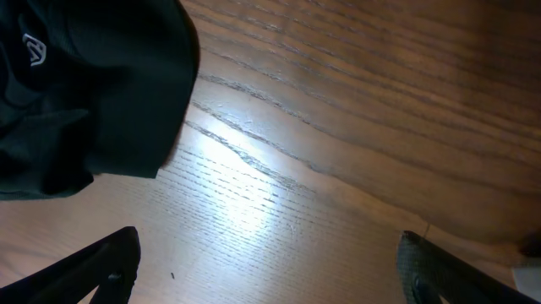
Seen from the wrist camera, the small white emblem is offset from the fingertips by 13 cm left.
